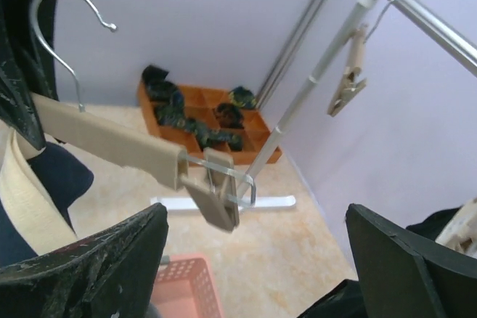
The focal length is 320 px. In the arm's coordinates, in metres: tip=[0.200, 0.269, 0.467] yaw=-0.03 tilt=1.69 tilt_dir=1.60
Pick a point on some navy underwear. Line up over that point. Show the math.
Navy underwear: pixel (28, 200)
Where the gripper would land: below the image
Gap right in the image ~ -0.139 m
Gap up in the image ~ 0.091 m
Image right, in the arm's axes = (cos(yaw), sin(yaw)) = (cos(-0.03), sin(-0.03)) = (1.000, -0.030)
Image up, in the arm's axes = (-sin(yaw), cos(yaw)) = (0.030, 1.000)
Move = gap right * image right + gap up * image up = -0.139 * (1.000, -0.030) + 0.091 * (0.030, 1.000) = (-0.136, 0.095) m
Goal = tip + move = (0.200, 0.269) + (-0.136, 0.095) = (0.064, 0.364) m
Distance to move = sqrt((-0.136)**2 + 0.095**2) = 0.166 m
Lined up to begin with (within 0.02 m)? 0.166 >= 0.02, so no
